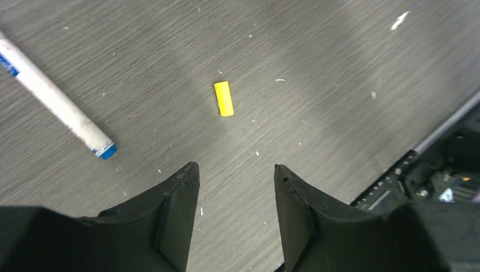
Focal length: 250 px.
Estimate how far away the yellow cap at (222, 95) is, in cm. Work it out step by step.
Actual size ~ 3.0 cm
Opposite edges: (220, 82), (227, 115)
Size in the image = sqrt((227 - 220)**2 + (115 - 82)**2) = 34 px
Depth = focal length * actual size / size in the image = 250 * 3.0 / 34 = 22.1 cm
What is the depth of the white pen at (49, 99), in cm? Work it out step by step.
Actual size ~ 1.5 cm
Opposite edges: (44, 105), (59, 89)
Size in the image = sqrt((59 - 44)**2 + (105 - 89)**2) = 22 px
Depth = focal length * actual size / size in the image = 250 * 1.5 / 22 = 17.0 cm
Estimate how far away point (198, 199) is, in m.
0.235
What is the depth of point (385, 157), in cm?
30.7
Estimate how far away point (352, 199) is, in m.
0.299
